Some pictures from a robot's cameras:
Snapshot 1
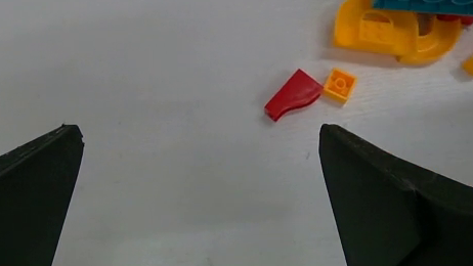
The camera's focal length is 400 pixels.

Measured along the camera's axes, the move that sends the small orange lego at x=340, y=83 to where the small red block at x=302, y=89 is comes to 24 mm to the left, 4 mm down and 5 mm back.
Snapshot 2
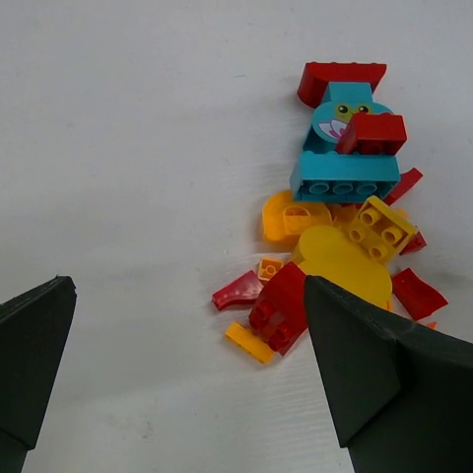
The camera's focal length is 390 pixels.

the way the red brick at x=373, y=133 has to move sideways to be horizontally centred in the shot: left.
